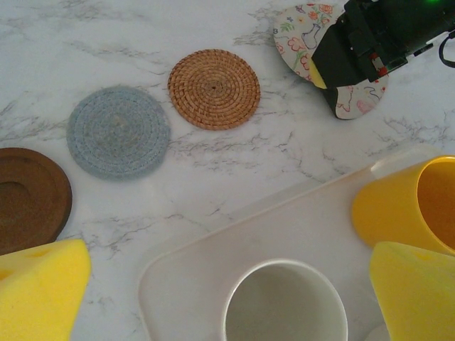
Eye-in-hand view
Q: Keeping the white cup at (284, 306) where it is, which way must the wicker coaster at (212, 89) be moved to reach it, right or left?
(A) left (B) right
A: B
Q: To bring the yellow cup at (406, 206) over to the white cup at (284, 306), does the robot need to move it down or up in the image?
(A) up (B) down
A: B
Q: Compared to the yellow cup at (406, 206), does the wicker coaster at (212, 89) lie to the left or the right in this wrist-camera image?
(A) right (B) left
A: B
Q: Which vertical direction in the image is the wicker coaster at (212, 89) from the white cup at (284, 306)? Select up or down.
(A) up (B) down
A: A
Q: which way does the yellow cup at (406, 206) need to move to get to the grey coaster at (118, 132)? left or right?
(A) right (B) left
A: B
